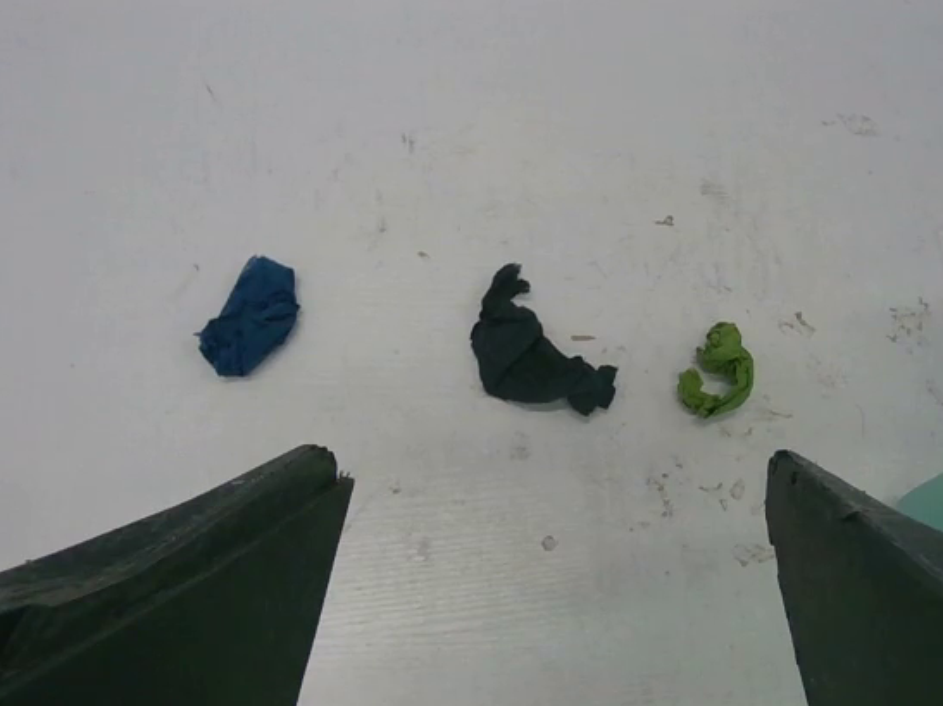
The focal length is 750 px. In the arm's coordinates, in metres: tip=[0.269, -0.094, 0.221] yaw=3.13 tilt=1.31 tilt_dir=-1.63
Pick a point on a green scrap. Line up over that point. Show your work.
Green scrap: pixel (723, 359)
Where the gripper would land: (493, 601)
Error right in the picture ≈ 0.110 m
Error up in the picture ≈ 0.119 m
Picture right, in the arm's axes = (cos(yaw), sin(yaw)) = (cos(3.13), sin(3.13)) = (-1.000, 0.012)
Picture up, in the arm's axes = (-sin(yaw), cos(yaw)) = (-0.012, -1.000)
Move = error right × picture right + error up × picture up = 0.110 × (-1.000, 0.012) + 0.119 × (-0.012, -1.000) = (-0.111, -0.118) m
Target = tip + move = (0.269, -0.094) + (-0.111, -0.118) = (0.158, -0.212) m
Length of the move = √((-0.111)² + (-0.118)²) = 0.162 m
Lined up already (within 0.02 m)? 0.162 ≥ 0.02, so no
